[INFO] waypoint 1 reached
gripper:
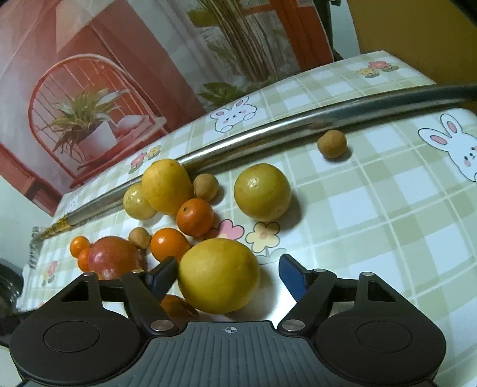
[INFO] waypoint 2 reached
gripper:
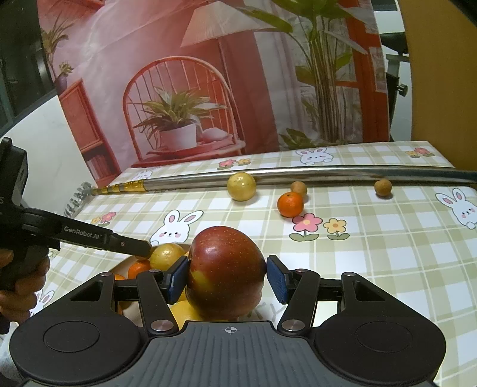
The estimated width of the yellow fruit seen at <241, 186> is 49 mm.
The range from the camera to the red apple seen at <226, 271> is 115 mm.
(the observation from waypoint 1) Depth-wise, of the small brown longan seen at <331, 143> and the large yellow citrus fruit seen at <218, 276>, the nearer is the large yellow citrus fruit.
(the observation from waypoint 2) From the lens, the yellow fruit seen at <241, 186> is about 359 mm away.
